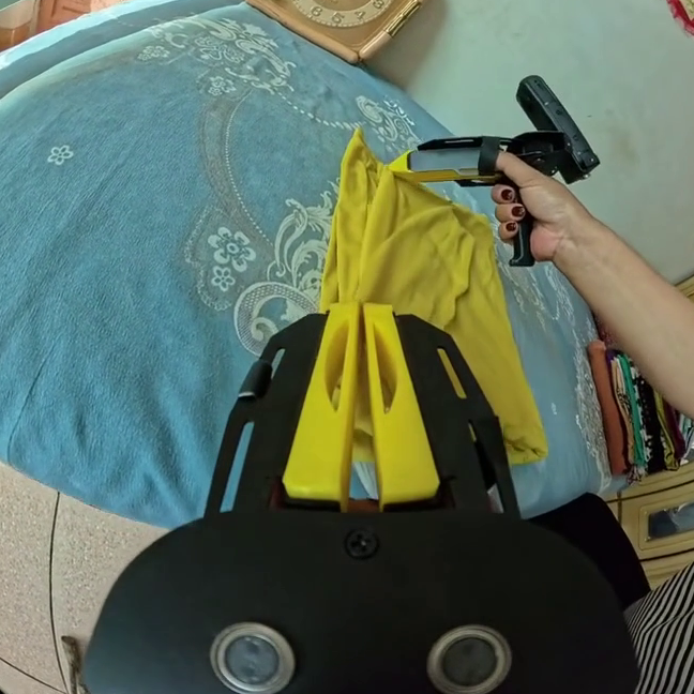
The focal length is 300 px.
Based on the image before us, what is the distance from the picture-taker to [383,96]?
0.671 meters

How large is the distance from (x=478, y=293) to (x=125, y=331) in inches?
19.64

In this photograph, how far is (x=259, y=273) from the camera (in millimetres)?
284

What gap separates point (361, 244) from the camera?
1.194 feet

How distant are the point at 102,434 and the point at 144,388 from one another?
0.046m

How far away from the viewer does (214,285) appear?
0.250 metres

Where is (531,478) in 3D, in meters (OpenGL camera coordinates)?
(0.325, -0.243, -0.451)

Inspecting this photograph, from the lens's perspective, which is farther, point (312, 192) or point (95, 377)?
point (312, 192)

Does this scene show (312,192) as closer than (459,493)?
No

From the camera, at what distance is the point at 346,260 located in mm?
341

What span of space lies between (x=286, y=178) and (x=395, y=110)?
1.939 ft

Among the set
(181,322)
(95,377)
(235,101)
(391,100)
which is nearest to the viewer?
(95,377)

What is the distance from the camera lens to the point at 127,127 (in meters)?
0.226

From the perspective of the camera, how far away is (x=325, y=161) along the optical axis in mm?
410

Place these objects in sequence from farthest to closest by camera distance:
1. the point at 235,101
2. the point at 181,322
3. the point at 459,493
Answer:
the point at 235,101, the point at 181,322, the point at 459,493

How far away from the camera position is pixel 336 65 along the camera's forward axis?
587mm

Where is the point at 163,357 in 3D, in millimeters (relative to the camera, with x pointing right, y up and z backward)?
(-140, -10, -205)

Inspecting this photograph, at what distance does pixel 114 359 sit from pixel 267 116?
0.411 meters

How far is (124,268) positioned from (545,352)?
0.856m

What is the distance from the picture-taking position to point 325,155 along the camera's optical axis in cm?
41.6

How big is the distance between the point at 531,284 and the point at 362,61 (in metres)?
0.906

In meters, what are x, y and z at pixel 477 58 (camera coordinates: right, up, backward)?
(0.440, 0.973, -0.658)

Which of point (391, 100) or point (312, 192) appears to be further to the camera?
point (391, 100)
